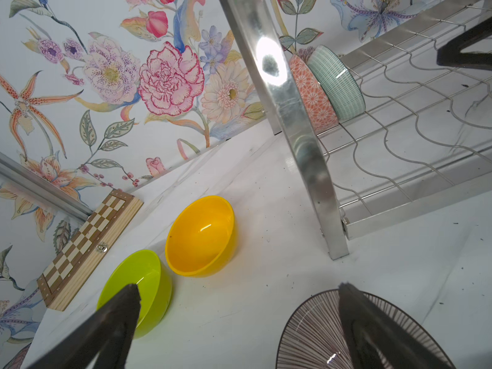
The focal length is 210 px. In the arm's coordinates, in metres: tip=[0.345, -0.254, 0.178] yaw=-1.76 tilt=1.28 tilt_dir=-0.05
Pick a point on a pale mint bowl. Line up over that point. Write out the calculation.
Pale mint bowl: at (335, 78)
Going straight down, the gripper lands at: (298, 344)
Error right in the picture ≈ 0.116 m
Error up in the picture ≈ 0.239 m
Picture right, in the arm's axes = (cos(yaw), sin(yaw)) = (cos(-1.76), sin(-1.76)) = (-0.188, -0.982)
Picture up, in the arm's axes = (-sin(yaw), cos(yaw)) = (0.982, -0.188)
Move = error right × picture right + error up × picture up = 0.116 × (-0.188, -0.982) + 0.239 × (0.982, -0.188) = (0.213, -0.159) m
Goal = tip + move = (0.345, -0.254) + (0.213, -0.159) = (0.558, -0.413) m
Distance to move = √(0.213² + (-0.159)²) = 0.266 m
Already lined up (within 0.02 m)? 0.266 ≥ 0.02, so no
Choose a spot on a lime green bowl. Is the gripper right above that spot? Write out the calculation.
Lime green bowl: at (142, 271)
Going straight down, the gripper lands at: (298, 344)
Error right in the picture ≈ -0.237 m
Error up in the picture ≈ 0.112 m
Picture right, in the arm's axes = (cos(yaw), sin(yaw)) = (cos(-1.76), sin(-1.76)) = (-0.188, -0.982)
Picture up, in the arm's axes = (-sin(yaw), cos(yaw)) = (0.982, -0.188)
Move = error right × picture right + error up × picture up = -0.237 × (-0.188, -0.982) + 0.112 × (0.982, -0.188) = (0.155, 0.212) m
Goal = tip + move = (0.345, -0.254) + (0.155, 0.212) = (0.500, -0.042) m
Distance to move = √(0.155² + 0.212²) = 0.263 m
Lined up (within 0.02 m)? 0.263 ≥ 0.02, so no
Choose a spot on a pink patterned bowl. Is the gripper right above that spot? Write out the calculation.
Pink patterned bowl: at (320, 112)
Going straight down, the gripper lands at: (298, 344)
Error right in the picture ≈ 0.090 m
Error up in the picture ≈ 0.224 m
Picture right, in the arm's axes = (cos(yaw), sin(yaw)) = (cos(-1.76), sin(-1.76)) = (-0.188, -0.982)
Picture up, in the arm's axes = (-sin(yaw), cos(yaw)) = (0.982, -0.188)
Move = error right × picture right + error up × picture up = 0.090 × (-0.188, -0.982) + 0.224 × (0.982, -0.188) = (0.203, -0.130) m
Goal = tip + move = (0.345, -0.254) + (0.203, -0.130) = (0.548, -0.384) m
Distance to move = √(0.203² + (-0.130)²) = 0.241 m
Lined up (within 0.02 m)? 0.241 ≥ 0.02, so no
